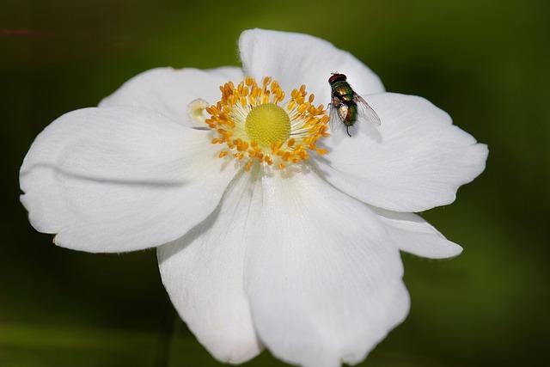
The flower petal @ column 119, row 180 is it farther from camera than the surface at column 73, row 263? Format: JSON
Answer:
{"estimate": false}
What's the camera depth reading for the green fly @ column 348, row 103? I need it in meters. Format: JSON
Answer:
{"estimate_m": 0.133}
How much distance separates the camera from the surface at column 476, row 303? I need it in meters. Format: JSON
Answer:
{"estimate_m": 0.170}
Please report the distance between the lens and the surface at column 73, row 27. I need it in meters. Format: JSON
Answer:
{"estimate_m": 0.180}
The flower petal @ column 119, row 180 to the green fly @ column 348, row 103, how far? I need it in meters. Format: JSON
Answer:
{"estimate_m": 0.034}
